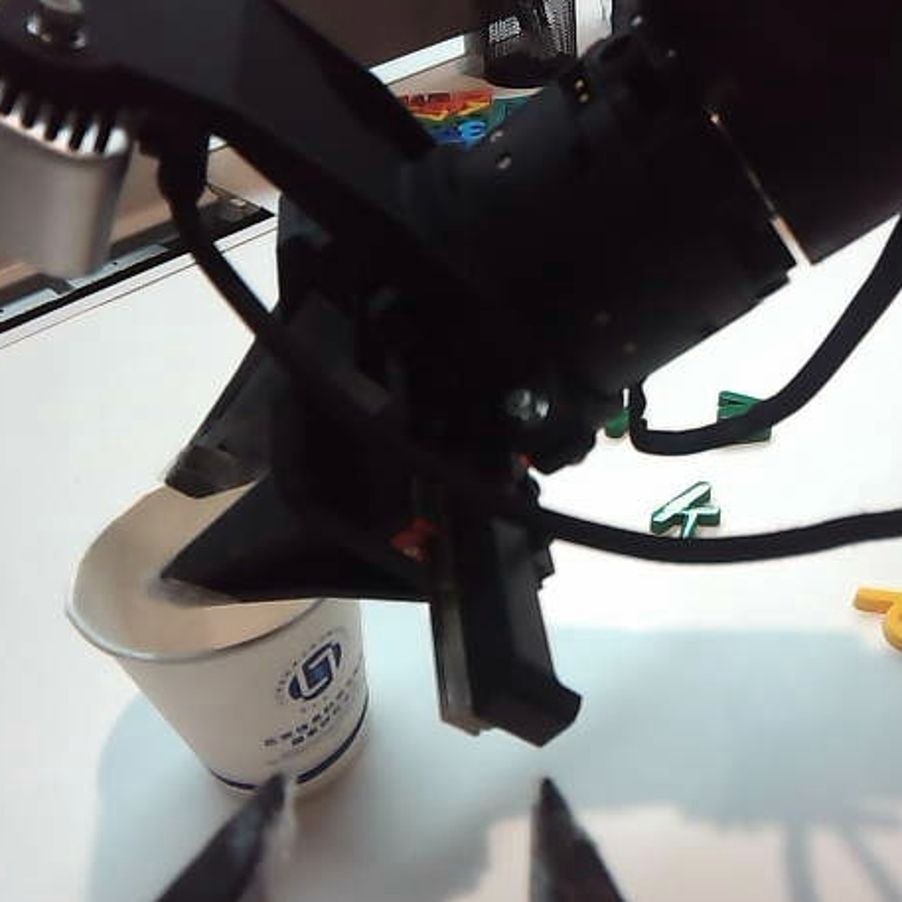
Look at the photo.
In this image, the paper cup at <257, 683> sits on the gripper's left.
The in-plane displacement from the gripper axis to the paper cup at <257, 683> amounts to 0.052 m to the left and 0.080 m down.
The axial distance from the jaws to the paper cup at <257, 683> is 0.104 m.
